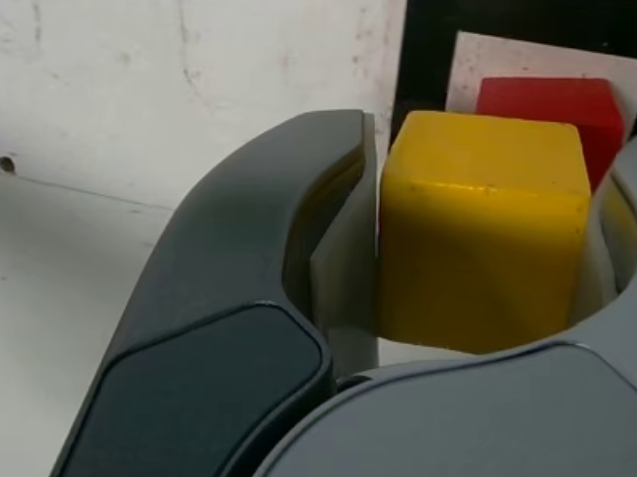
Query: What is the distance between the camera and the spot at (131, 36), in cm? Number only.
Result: 22.8
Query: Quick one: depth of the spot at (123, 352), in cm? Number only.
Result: 7.4
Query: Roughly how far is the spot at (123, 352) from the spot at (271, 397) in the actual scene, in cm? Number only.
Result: 1.9
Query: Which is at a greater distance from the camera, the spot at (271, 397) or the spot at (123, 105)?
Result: spot at (123, 105)
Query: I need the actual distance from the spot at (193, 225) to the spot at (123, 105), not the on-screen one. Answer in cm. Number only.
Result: 17.3
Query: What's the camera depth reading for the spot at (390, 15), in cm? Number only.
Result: 19.7
